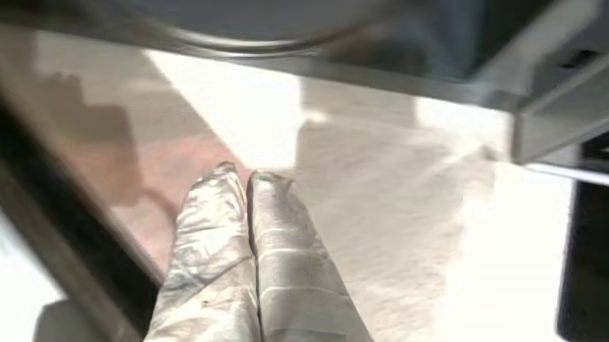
Euclidean the spot at pixel 564,188–the spot at pixel 63,118 (meters) = 0.332
distance between the spot at pixel 475,98 and the spot at pixel 39,184 (meters) = 0.292
lens-to-spot at pixel 86,80 distance (meters) = 0.430
the spot at pixel 475,98 camera distance (meters) = 0.445
the spot at pixel 63,118 camera distance (meters) = 0.423
